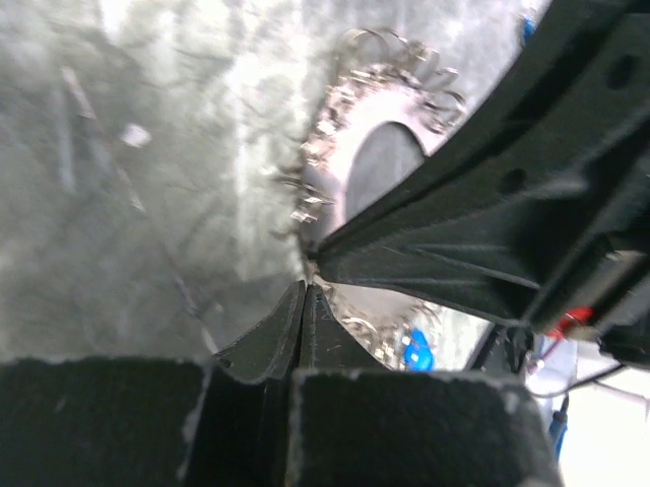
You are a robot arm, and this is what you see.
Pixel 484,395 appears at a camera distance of 33 mm.
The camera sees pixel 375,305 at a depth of 211 mm.
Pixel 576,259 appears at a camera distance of 114 mm.
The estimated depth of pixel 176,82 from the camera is 117 mm.
